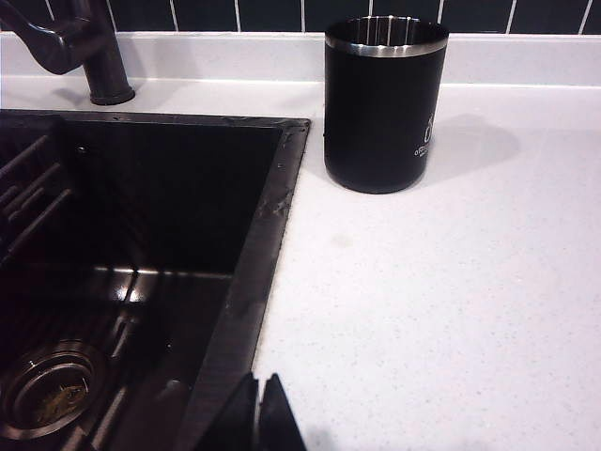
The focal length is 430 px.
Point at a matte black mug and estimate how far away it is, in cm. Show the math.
Location: (385, 102)
Edge pixels: (325, 104), (436, 105)
Size in pixels = √((436 - 325)² + (105 - 104)²) = 111 px
Physical size ≈ 8.0 cm
Distance from the camera = focal length × physical size / size in pixels = 430 × 8.0 / 111 = 31.0 cm
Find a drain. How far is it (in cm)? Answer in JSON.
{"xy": [47, 389], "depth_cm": 43.7}
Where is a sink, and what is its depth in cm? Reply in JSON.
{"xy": [273, 226], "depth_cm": 29.7}
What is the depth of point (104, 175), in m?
0.473
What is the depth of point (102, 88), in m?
0.479
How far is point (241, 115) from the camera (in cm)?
45.9
